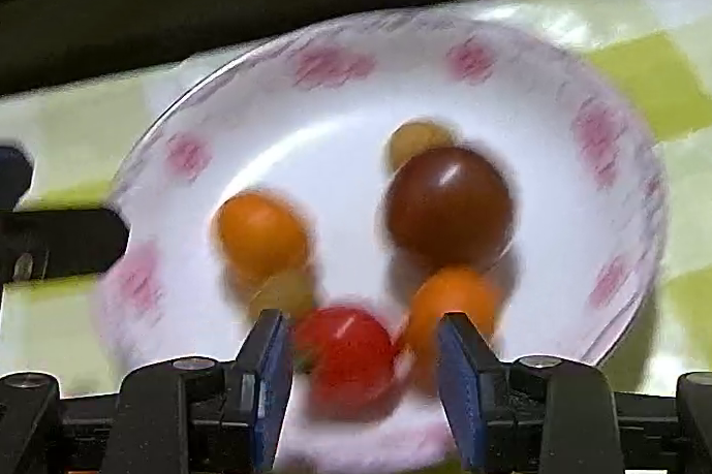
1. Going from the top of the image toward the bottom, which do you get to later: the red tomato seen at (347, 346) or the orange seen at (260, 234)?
The red tomato
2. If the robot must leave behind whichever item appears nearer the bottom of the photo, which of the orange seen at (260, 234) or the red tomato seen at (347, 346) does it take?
The orange
